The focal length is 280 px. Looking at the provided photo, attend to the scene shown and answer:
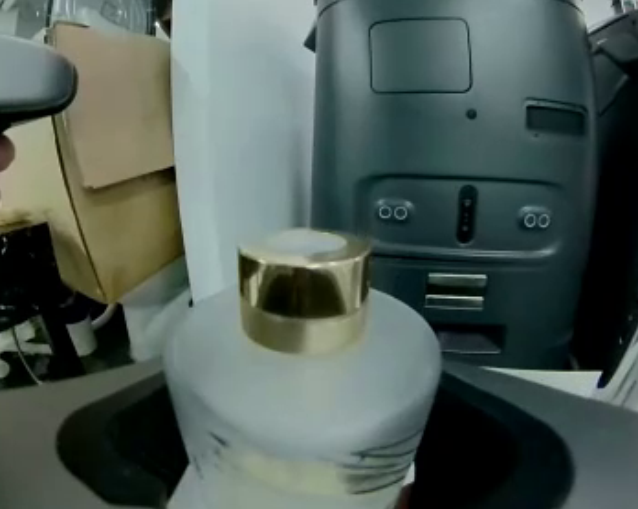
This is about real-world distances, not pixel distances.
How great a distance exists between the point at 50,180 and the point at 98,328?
32.35 inches

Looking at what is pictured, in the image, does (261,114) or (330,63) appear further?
(261,114)

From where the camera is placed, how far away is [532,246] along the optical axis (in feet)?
1.294

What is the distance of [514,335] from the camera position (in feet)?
1.456

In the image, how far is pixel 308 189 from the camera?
87.3 centimetres

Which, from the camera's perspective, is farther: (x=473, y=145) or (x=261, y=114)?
(x=261, y=114)

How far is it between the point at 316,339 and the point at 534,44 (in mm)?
530

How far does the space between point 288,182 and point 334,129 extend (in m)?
0.299

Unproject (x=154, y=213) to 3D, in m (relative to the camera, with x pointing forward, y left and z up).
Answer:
(0.477, 0.311, 0.074)

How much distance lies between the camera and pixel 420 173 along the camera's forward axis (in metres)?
0.411

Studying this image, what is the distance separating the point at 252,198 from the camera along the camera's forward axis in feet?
1.893

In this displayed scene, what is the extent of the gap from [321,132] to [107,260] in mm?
451

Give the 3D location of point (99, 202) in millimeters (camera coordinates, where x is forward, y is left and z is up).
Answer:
(373, 354, 78)

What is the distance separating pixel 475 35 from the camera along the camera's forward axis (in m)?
0.317

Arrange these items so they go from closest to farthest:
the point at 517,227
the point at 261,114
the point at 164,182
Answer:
the point at 517,227 → the point at 164,182 → the point at 261,114

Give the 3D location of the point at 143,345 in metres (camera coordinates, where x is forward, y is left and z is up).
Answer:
(0.802, 0.562, -0.306)

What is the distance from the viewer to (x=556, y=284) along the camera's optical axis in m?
0.402

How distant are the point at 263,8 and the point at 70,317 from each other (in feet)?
3.635

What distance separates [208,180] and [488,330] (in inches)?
22.76

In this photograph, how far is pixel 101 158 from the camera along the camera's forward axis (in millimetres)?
332

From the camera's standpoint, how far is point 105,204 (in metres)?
0.382

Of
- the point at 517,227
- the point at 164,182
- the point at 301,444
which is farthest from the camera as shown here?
the point at 164,182
